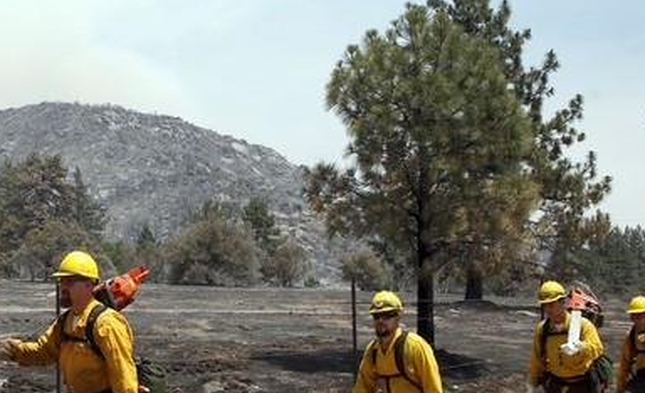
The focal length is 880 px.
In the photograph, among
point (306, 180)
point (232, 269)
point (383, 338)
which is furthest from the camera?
point (232, 269)

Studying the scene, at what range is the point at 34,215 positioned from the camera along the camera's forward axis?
74683 mm

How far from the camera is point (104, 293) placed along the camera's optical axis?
5.72 m

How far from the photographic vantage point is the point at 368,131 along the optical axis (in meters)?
15.1

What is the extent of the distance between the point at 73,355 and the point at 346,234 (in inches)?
414

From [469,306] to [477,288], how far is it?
5.45 m

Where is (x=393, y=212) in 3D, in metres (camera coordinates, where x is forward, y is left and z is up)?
(15.46, -1.20, -0.29)

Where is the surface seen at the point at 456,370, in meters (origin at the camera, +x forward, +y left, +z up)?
(15.11, -2.23, -2.95)

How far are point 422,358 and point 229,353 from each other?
854cm

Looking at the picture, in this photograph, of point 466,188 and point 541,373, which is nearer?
point 541,373

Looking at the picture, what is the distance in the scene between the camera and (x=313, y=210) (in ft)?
53.2

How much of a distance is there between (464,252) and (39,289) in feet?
60.7

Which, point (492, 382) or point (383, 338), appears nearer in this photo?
point (383, 338)

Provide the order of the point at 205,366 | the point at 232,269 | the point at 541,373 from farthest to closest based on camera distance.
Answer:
the point at 232,269 → the point at 205,366 → the point at 541,373

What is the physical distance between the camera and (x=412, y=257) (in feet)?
54.2

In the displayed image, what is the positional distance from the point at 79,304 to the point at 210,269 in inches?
1933

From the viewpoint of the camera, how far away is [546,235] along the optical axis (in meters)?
21.9

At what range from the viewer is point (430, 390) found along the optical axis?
704cm

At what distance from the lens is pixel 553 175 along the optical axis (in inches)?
1033

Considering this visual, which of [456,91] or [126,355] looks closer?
[126,355]

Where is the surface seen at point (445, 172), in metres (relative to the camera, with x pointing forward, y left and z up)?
(15.16, -2.02, 0.38)

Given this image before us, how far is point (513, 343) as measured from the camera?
20.7 metres

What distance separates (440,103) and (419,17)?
5.13 ft
